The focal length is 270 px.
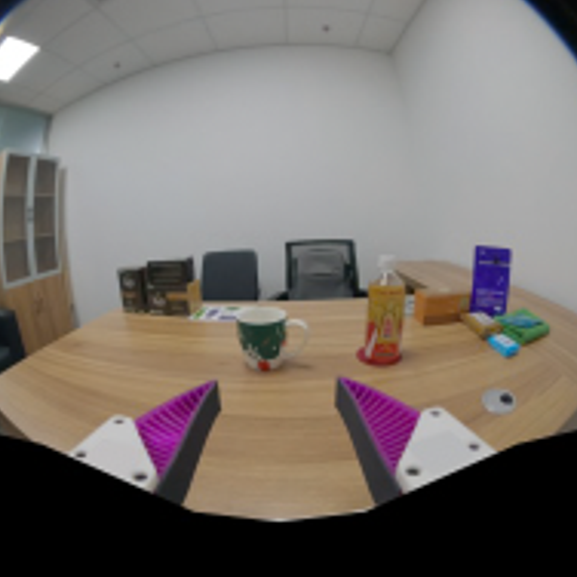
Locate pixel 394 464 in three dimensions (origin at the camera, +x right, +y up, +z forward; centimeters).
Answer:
(3.7, -6.1, 7.2)

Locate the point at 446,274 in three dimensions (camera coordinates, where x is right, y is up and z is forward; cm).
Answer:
(79.7, 6.2, 118.1)

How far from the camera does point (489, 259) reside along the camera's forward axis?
0.565 meters

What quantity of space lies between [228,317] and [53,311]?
224.0 centimetres

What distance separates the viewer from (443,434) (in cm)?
7.3

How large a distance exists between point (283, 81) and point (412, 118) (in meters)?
1.026

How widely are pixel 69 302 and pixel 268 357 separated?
2.573 metres

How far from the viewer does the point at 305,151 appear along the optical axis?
172.3 centimetres

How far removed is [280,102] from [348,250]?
3.953 ft

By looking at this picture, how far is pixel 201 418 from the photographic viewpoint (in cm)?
10.8

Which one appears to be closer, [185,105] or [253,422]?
[253,422]

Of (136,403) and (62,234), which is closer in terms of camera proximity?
(136,403)

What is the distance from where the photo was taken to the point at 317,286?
56.62 inches

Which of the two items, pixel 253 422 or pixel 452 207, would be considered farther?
pixel 452 207

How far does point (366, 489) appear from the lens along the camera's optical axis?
0.652 feet

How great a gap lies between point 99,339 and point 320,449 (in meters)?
0.593

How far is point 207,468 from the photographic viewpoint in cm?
23.3

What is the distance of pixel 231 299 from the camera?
1714 mm

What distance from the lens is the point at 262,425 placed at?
315mm

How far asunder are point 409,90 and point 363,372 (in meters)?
2.098

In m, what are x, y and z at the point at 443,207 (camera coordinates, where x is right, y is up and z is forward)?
(1.022, 0.521, 1.487)

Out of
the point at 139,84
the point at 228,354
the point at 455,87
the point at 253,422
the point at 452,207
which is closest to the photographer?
the point at 253,422

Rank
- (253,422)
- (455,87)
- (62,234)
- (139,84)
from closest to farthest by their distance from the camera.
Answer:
(253,422)
(455,87)
(139,84)
(62,234)
